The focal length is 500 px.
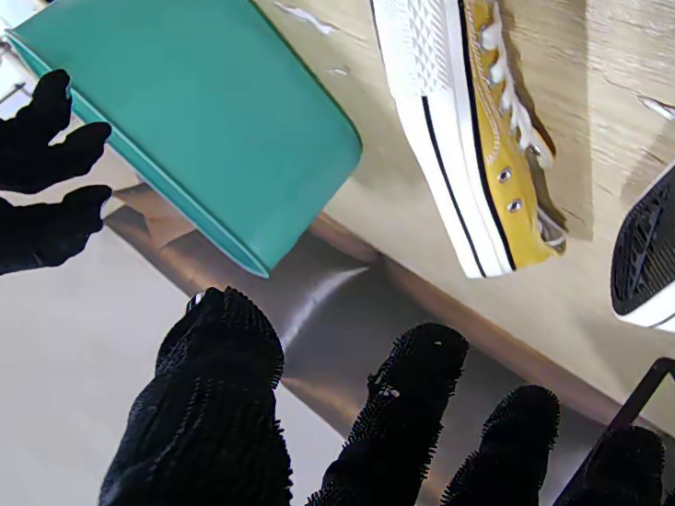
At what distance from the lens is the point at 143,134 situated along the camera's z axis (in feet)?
1.26

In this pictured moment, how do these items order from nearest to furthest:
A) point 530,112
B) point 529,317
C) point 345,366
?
1. point 530,112
2. point 529,317
3. point 345,366

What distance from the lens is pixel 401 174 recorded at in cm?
48.3

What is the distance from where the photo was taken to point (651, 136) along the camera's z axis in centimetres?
22.5

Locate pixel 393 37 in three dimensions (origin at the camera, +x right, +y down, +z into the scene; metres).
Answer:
(0.023, -0.084, 0.204)

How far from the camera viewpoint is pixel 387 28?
0.664 ft

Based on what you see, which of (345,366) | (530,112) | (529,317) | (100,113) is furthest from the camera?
(345,366)

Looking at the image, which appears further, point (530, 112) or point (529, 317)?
point (529, 317)

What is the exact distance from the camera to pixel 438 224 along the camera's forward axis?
19.91 inches

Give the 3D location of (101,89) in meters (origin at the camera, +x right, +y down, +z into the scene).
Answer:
(-0.153, -0.107, 0.372)

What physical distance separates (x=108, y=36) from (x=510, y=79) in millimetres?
277

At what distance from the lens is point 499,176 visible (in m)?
0.26

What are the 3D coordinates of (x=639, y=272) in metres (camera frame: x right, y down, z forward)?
(0.133, 0.008, 0.204)

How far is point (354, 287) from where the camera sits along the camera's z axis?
0.72 meters

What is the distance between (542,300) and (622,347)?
0.08 metres

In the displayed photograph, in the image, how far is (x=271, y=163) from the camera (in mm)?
426

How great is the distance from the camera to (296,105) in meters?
0.43

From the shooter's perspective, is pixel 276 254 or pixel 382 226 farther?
pixel 382 226

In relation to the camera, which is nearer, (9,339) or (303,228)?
(303,228)

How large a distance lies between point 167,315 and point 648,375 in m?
0.64

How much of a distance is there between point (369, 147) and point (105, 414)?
20.15 inches

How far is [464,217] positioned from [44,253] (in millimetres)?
229

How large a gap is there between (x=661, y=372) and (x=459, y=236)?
0.670 ft
